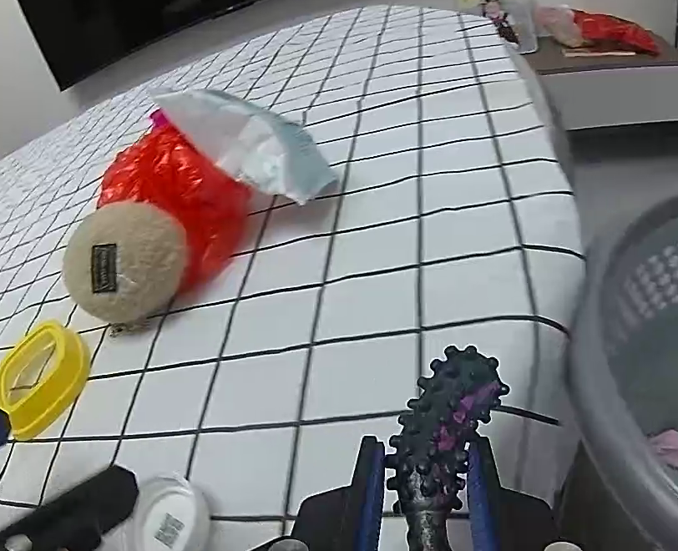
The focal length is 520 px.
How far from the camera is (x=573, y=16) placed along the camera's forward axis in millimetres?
1241

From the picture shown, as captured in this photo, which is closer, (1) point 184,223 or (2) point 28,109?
(1) point 184,223

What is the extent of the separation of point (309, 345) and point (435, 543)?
0.122 metres

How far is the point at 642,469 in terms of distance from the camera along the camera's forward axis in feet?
0.495

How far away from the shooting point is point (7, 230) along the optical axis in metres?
0.528

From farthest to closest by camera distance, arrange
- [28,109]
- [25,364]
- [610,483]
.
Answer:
1. [28,109]
2. [25,364]
3. [610,483]

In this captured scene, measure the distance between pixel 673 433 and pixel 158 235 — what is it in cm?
43.6

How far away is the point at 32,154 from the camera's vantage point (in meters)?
0.814

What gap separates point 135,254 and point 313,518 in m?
0.194

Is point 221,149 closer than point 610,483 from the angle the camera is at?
No

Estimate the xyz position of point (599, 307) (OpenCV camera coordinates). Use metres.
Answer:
(0.116, 0.013, 0.210)

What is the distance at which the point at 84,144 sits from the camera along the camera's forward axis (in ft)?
2.184

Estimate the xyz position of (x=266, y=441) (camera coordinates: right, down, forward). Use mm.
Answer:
(-29, 62, 188)

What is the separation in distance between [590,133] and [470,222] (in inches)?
63.67

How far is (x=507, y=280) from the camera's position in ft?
0.686

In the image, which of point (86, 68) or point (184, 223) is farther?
point (86, 68)

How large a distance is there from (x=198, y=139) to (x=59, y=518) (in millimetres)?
204

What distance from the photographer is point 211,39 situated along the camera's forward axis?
1506 mm

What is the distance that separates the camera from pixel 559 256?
0.214 metres

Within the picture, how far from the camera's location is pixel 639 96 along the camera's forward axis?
47.39 inches

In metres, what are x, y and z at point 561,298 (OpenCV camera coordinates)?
(0.093, 0.008, 0.202)

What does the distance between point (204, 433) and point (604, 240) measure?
0.215 meters

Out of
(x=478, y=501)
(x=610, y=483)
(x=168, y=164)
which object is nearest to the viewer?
(x=478, y=501)
